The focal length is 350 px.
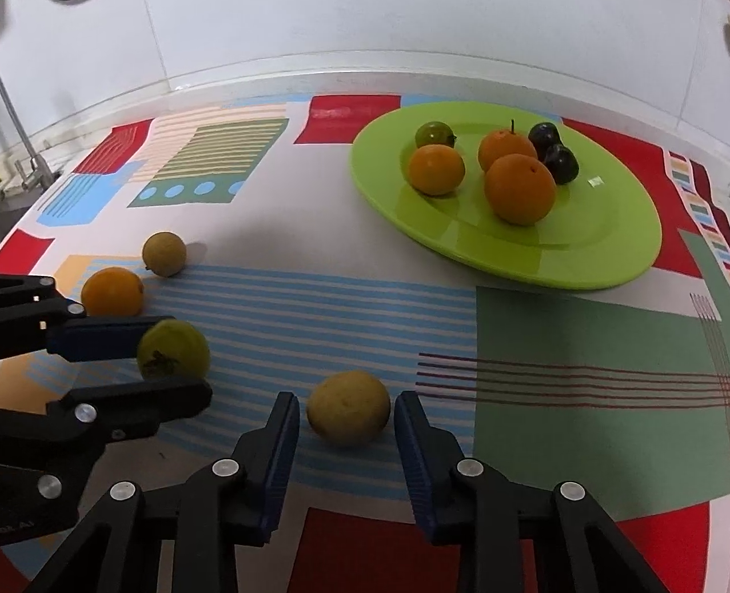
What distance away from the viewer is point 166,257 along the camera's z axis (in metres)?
0.165

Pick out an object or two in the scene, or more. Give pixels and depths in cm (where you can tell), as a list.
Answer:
- green plate [598, 251]: 15.9 cm
- tan round fruit [348, 408]: 10.5 cm
- tap [12, 116]

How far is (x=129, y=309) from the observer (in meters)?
0.149

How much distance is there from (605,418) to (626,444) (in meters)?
0.016

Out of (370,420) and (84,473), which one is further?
(370,420)

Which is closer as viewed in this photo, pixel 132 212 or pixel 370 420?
pixel 370 420

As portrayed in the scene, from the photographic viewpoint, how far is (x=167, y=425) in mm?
124

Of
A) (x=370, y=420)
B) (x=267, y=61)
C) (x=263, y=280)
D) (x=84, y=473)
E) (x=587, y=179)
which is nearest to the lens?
(x=84, y=473)

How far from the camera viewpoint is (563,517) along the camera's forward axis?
5.7cm

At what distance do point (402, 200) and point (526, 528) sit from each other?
16.1 centimetres

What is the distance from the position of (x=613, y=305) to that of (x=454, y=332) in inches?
3.68

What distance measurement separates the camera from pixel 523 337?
0.145m

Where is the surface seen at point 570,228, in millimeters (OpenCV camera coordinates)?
(122, -41, 181)

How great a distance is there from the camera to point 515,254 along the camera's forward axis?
6.15 inches

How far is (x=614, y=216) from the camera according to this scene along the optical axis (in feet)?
0.595

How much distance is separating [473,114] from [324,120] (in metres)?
0.129

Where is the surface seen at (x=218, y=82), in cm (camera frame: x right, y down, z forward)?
(-15.5, -23.5, 30.7)

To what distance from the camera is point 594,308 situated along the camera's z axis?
0.500ft
